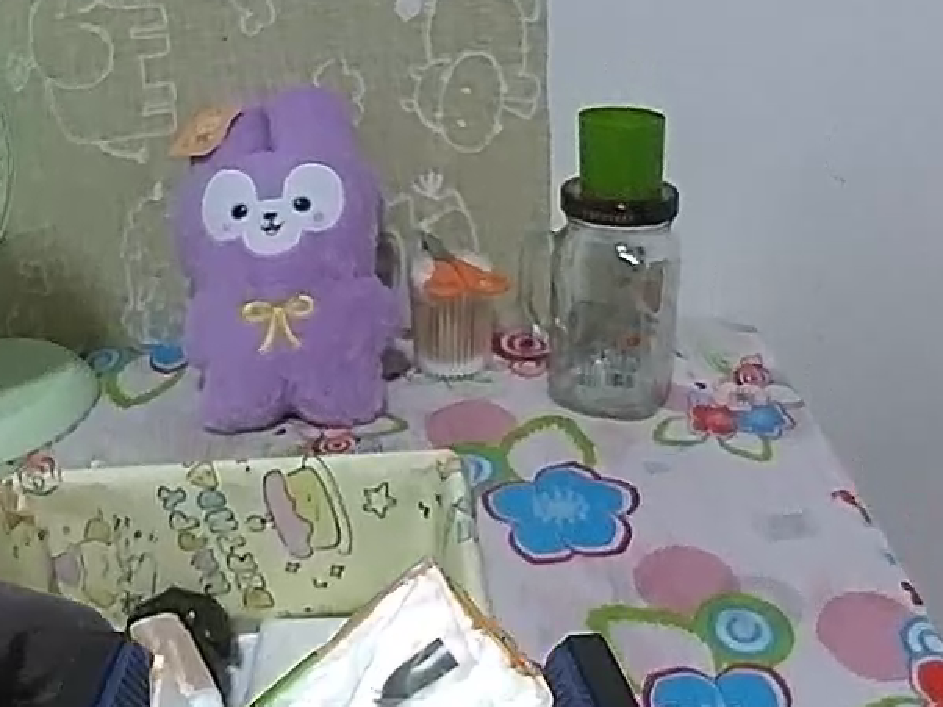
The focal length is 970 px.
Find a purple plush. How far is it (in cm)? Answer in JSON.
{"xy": [277, 213], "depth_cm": 59.5}
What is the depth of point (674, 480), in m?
0.527
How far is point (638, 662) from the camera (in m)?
0.406
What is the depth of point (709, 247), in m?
0.677
